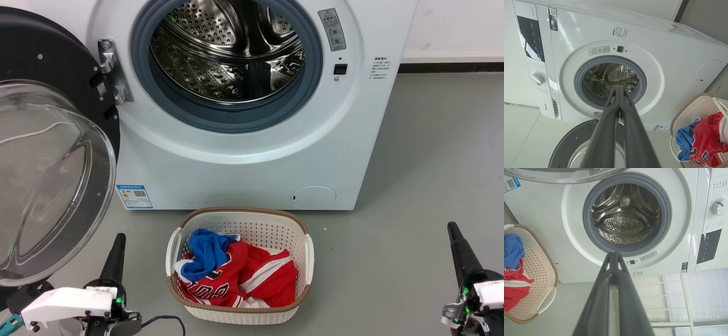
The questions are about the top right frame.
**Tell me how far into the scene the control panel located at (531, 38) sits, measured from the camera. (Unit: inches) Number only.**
16.1

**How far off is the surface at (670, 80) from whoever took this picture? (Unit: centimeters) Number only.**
51.1

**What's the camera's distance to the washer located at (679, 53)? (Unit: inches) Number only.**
17.0

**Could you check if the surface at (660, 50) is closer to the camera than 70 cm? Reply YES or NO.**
YES.

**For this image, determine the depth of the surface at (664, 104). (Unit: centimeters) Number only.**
61.1

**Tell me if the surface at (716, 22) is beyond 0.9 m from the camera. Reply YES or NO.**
NO.

